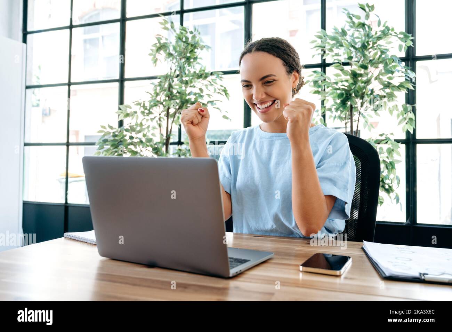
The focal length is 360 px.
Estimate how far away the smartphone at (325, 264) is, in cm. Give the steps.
Edges: (303, 262), (348, 267)
Physical size across the line of sight ≈ 9.5 cm
Apparent size = √((348 − 303)² + (267 − 262)²) = 45 px
Distance from the camera = focal length × physical size / apparent size = 360 × 9.5 / 45 = 76.0 cm
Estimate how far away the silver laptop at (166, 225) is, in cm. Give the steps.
Edges: (98, 250), (273, 253)
Physical size across the line of sight ≈ 35.1 cm
Apparent size = √((273 − 98)² + (253 − 250)²) = 175 px
Distance from the camera = focal length × physical size / apparent size = 360 × 35.1 / 175 = 72.2 cm
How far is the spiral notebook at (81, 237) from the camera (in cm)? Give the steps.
Edges: (63, 236), (94, 233)
Physical size across the line of sight ≈ 9.3 cm
Apparent size = √((94 − 63)² + (236 − 233)²) = 31 px
Distance from the camera = focal length × physical size / apparent size = 360 × 9.3 / 31 = 108.0 cm
